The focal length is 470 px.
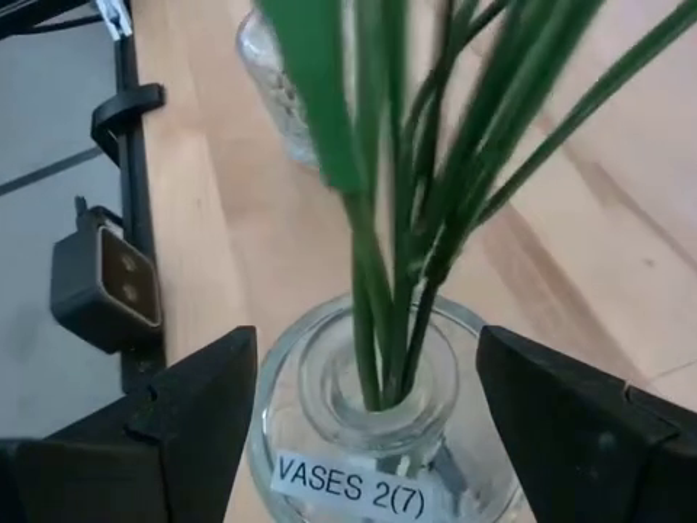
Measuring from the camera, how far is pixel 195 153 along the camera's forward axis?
1.009 feet

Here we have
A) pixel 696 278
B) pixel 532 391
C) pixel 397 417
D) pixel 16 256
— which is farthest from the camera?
pixel 16 256

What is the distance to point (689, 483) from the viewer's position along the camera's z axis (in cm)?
5.4

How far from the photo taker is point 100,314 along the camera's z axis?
0.660ft

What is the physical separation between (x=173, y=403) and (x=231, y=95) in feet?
1.011

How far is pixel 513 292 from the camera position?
0.209 metres

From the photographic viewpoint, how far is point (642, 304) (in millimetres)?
196

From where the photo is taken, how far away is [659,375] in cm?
17.9

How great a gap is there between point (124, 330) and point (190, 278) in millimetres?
47

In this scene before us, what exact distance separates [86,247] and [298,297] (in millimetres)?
101

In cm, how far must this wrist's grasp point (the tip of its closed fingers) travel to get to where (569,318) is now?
12.3

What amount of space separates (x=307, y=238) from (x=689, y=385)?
0.171 m

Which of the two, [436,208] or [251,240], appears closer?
[436,208]

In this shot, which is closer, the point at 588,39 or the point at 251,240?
the point at 251,240

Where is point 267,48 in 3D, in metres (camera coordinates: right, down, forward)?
(-0.039, -0.102, 0.224)

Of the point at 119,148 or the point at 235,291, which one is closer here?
the point at 235,291

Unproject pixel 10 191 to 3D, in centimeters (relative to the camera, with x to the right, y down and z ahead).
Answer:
(-130.5, -27.2, 174.1)

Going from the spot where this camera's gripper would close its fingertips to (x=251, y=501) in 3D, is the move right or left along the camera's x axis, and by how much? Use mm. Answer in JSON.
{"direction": "left", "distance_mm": 42}

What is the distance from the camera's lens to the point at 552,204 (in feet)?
0.756

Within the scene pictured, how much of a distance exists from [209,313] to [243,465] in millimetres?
78

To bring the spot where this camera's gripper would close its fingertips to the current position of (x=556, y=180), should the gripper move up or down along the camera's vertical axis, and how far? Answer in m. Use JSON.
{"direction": "up", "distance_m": 0.059}

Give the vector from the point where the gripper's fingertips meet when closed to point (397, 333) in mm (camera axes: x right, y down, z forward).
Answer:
(7, -2, 4)

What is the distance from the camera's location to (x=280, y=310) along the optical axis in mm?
226

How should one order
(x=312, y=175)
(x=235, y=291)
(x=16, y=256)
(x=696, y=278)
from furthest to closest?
(x=16, y=256), (x=312, y=175), (x=235, y=291), (x=696, y=278)

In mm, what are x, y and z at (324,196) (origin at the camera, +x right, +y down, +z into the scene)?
(-14, -36, 262)

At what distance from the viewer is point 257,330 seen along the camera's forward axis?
22.3 cm

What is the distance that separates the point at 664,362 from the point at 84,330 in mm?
237
